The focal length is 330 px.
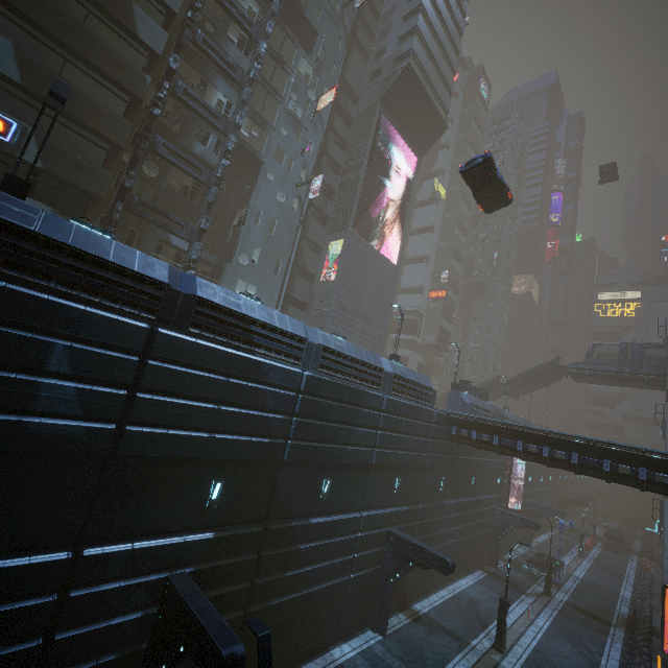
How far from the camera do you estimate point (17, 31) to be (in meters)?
14.6

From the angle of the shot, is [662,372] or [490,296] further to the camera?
[490,296]

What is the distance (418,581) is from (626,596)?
23949mm

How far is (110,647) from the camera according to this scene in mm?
9000

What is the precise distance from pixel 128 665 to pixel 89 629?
6.00 ft

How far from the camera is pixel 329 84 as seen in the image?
105 ft

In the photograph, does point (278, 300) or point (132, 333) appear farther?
point (278, 300)

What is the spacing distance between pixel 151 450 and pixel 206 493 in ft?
8.51

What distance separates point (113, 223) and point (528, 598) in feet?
125

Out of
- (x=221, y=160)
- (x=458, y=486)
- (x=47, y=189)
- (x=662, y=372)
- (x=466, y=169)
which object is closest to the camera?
(x=47, y=189)

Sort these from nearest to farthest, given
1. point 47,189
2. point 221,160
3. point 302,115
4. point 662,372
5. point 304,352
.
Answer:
point 304,352, point 47,189, point 221,160, point 302,115, point 662,372

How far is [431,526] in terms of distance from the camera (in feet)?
72.2

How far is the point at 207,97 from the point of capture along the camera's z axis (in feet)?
77.2

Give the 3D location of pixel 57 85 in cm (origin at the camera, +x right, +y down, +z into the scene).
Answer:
(-867, -781, 1048)

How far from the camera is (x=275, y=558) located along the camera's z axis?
12883 millimetres

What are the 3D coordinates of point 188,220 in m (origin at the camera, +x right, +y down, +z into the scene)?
(-10.59, -8.24, 24.30)

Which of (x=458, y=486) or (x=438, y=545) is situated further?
(x=458, y=486)

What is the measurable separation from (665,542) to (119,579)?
43371mm

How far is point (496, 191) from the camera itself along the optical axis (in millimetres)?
19328

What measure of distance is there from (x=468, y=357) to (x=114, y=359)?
7049 centimetres

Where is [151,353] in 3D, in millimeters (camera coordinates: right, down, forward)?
(-5223, 554, 9578)

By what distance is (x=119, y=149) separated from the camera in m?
17.5

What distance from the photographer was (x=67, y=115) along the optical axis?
51.6 ft
